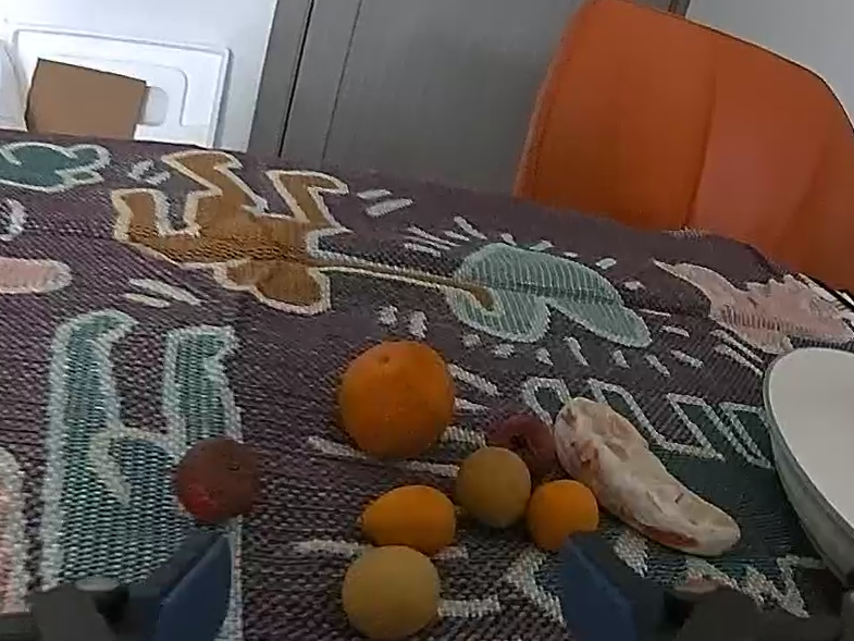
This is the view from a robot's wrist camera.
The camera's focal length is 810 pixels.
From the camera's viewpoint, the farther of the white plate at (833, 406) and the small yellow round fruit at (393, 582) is the white plate.
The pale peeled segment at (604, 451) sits 29 cm from the camera.
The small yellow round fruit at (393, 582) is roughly 3 cm across.
